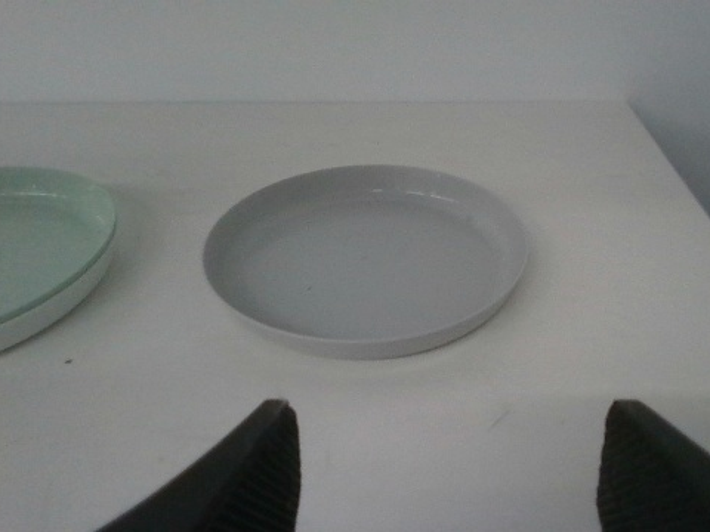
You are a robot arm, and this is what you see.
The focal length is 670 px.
> how far is the mint green bowl at [12, 259] away from the gripper tips
Use cm. A rough figure will do.
Right now, the mint green bowl at [12, 259] is 39cm from the gripper tips.
> Report the distance the grey bowl at [364, 257] lies ahead of the fingertips along the gripper's heading. Use cm. A rough figure will do.
The approach-axis offset between the TCP and the grey bowl at [364, 257] is 29cm.
> Is the grey bowl at [364, 257] right of the gripper or left of it?
To bring the tool in line with the grey bowl at [364, 257], nudge it left.
